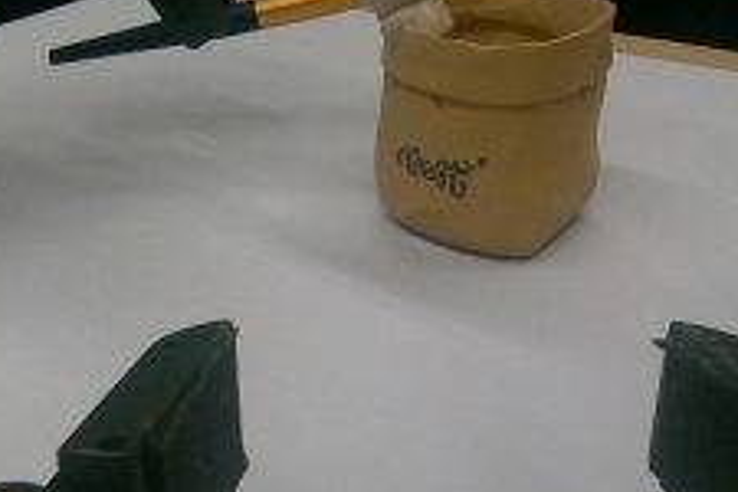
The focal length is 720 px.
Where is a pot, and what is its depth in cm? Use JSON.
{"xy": [490, 132], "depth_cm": 23.0}
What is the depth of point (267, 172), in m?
0.329
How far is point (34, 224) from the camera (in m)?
0.304
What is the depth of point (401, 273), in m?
0.258
